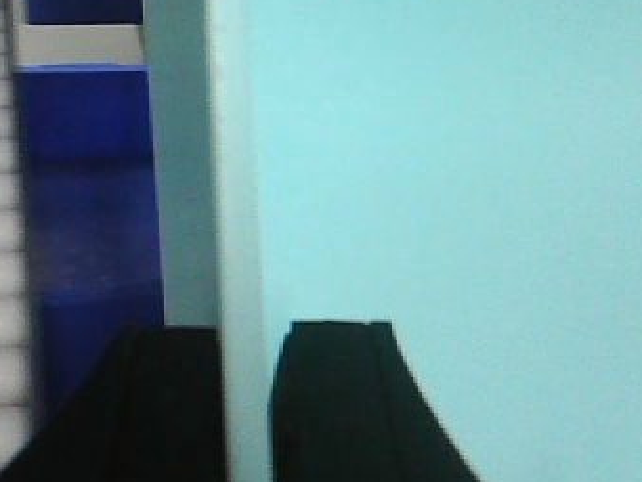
how far between the surface at <255, 65> and the surface at <591, 153>
In metres, please. No need to be exact. Leave out the unit.
0.08
Is the surface at <377, 234> further back in the scene than the surface at <224, 303>?
yes
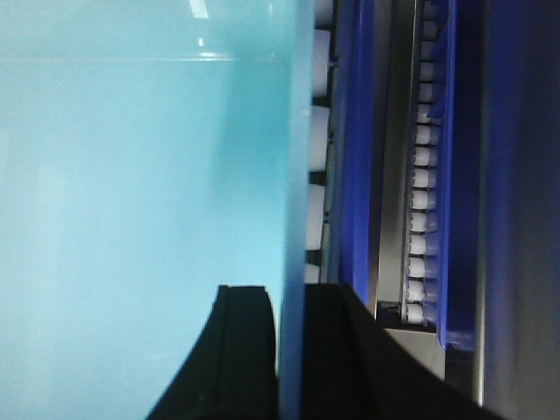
how far between the surface at <107, 197> and the surface at <118, 14>
In metres, please. No need to be exact. Leave out the unit.
0.08
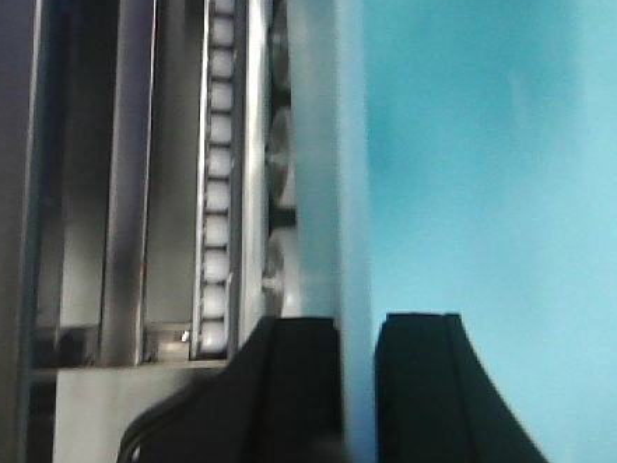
how far between the surface at <515, 267> and the surface at <308, 3>
In metres, please. No need to be exact. Leave out the unit.
0.10
